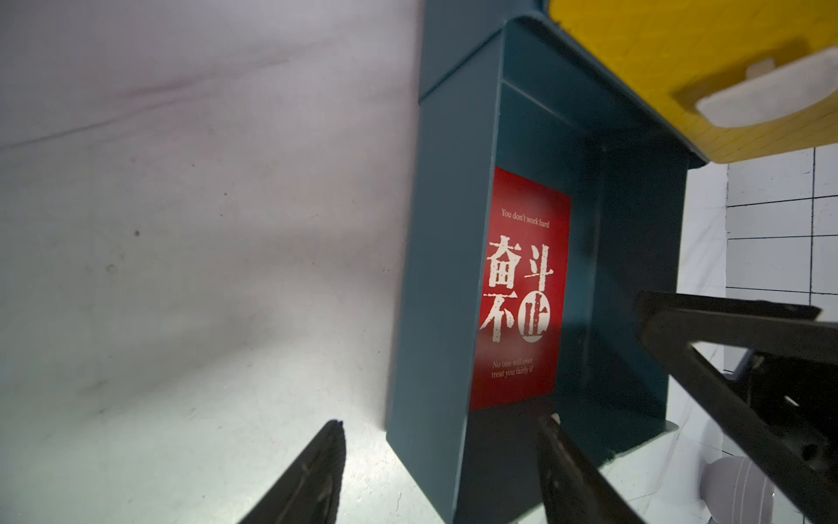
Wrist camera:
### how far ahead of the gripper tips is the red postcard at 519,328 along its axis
94 millimetres

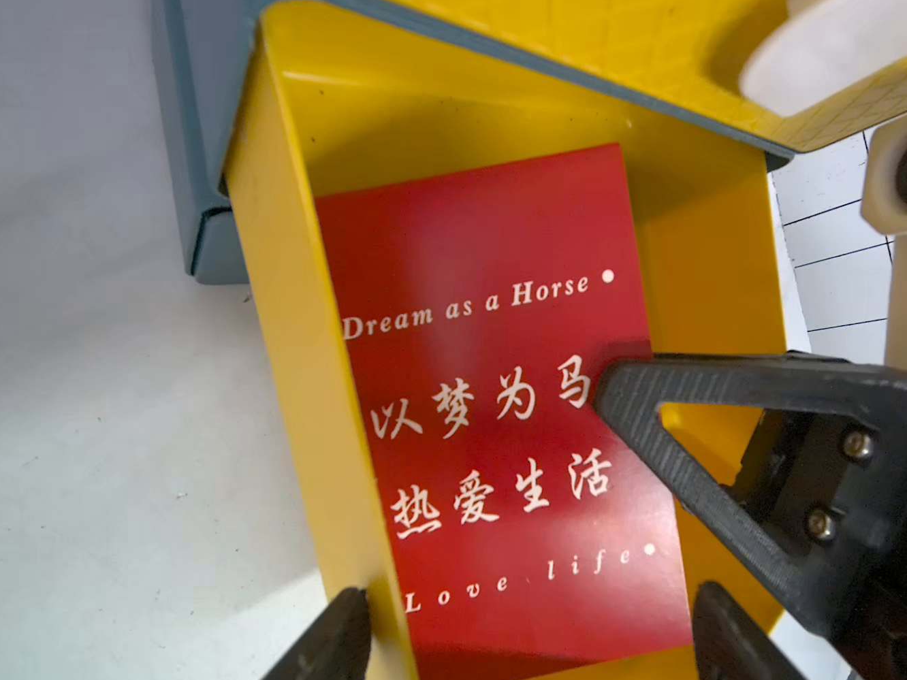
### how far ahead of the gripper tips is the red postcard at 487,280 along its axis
56 millimetres

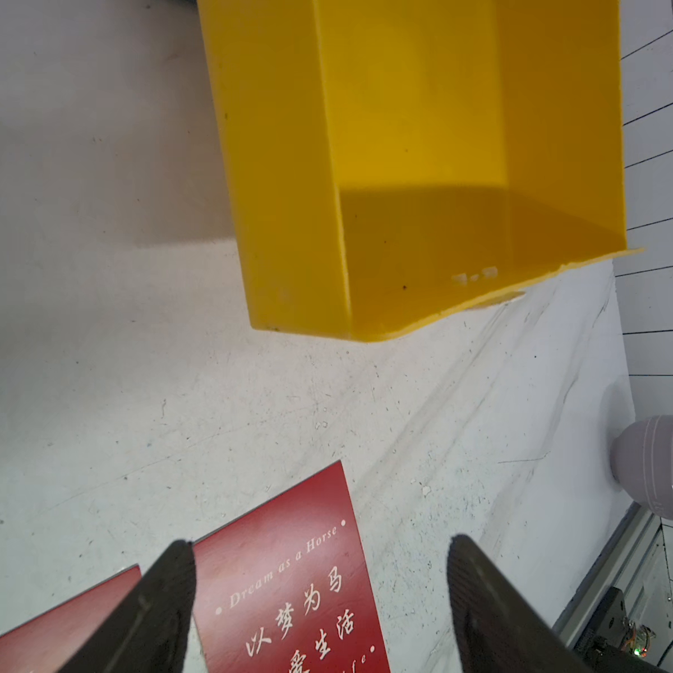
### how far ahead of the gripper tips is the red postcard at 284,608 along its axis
54 millimetres

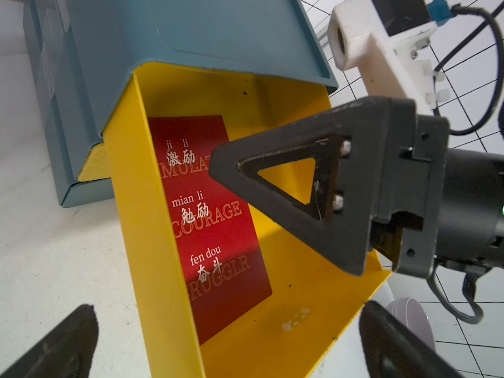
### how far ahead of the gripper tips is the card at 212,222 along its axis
86 millimetres

